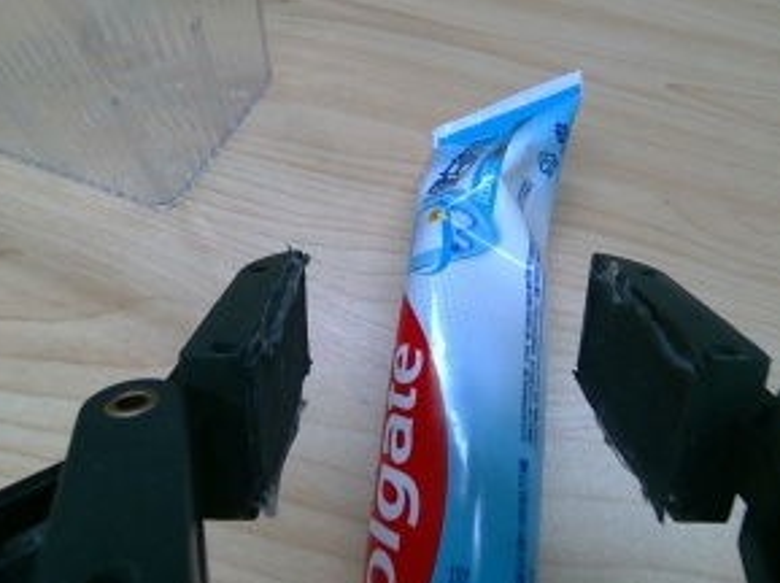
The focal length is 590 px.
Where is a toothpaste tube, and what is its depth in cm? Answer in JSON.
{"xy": [452, 527], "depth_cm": 12.2}
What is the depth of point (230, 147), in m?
0.222
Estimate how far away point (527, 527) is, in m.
0.129
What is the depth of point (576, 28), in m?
0.258
